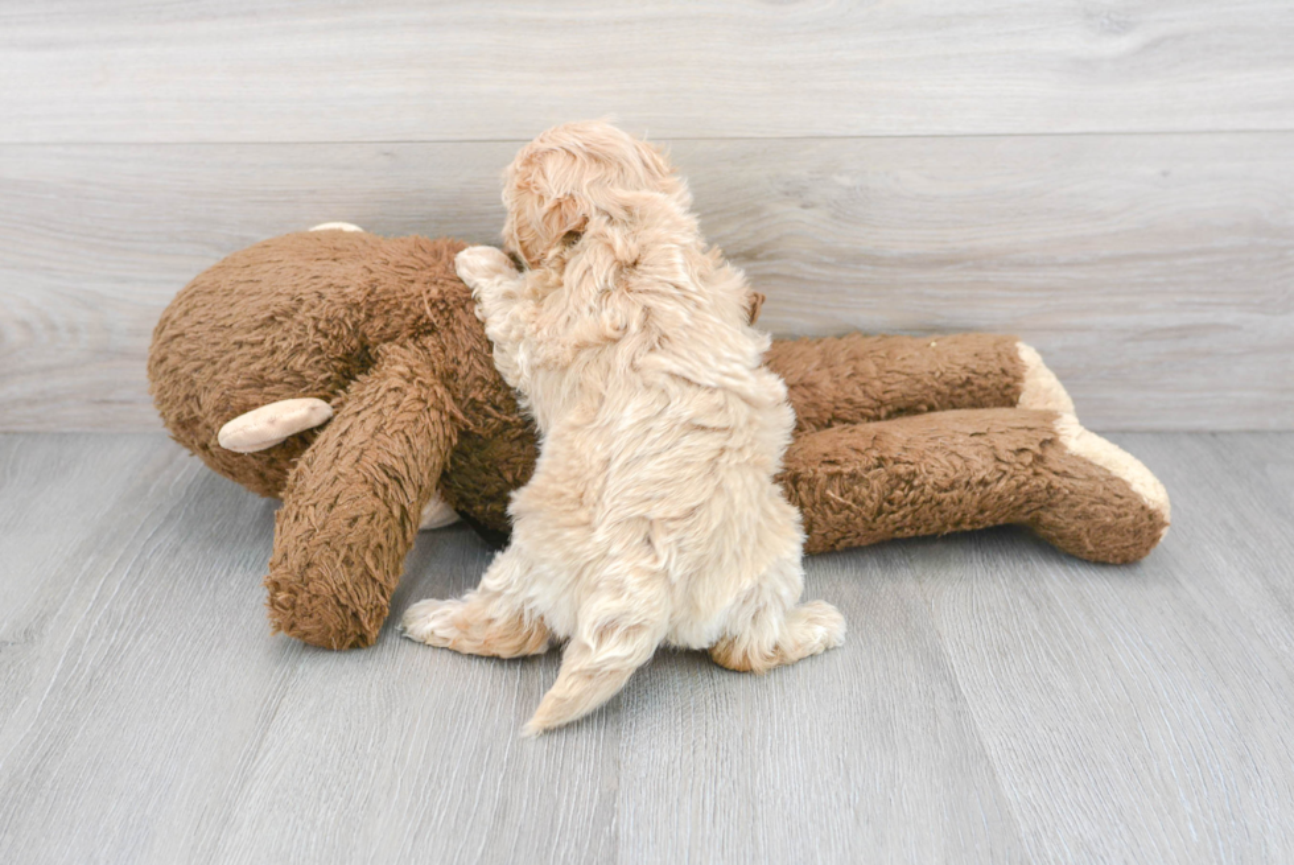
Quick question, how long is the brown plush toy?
58.2cm
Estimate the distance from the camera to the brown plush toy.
72.9cm
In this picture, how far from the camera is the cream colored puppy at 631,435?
65.6cm
